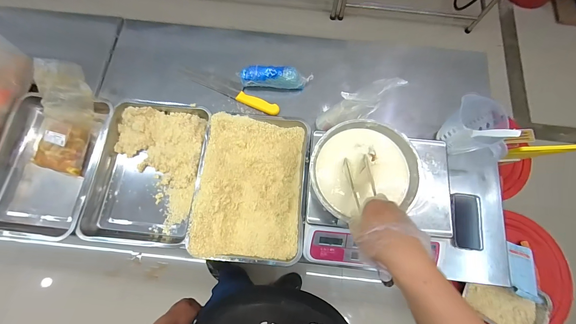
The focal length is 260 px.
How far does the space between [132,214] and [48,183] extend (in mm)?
302

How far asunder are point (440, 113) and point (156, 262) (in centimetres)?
152.2

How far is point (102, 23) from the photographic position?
825mm

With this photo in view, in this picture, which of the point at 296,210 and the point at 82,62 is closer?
the point at 296,210

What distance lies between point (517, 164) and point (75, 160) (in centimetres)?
165.4

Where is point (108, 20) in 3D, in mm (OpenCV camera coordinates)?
(-581, -459, 827)

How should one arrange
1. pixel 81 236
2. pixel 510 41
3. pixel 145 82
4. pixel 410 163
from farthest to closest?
pixel 510 41 → pixel 145 82 → pixel 81 236 → pixel 410 163

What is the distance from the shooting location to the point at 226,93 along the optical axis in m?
0.780

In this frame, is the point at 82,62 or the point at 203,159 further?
the point at 82,62

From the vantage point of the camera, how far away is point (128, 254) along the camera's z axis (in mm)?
1449

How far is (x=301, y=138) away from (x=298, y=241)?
275 millimetres

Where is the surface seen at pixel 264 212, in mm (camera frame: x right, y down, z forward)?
(-60, 129, 654)

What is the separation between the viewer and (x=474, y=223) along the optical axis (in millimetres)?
736

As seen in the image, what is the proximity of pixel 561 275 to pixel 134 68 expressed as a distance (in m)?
1.727

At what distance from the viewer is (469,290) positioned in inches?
39.55

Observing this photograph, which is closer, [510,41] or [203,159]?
[203,159]

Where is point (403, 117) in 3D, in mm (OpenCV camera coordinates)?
(356, -138, 788)

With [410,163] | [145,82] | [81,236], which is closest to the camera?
[410,163]

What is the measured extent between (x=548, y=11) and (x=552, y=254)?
1.953 metres

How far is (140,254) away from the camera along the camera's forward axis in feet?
4.713

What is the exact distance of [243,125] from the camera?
0.707 m

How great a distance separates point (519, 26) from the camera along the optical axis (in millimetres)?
2069

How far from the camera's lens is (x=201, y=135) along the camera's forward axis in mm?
717
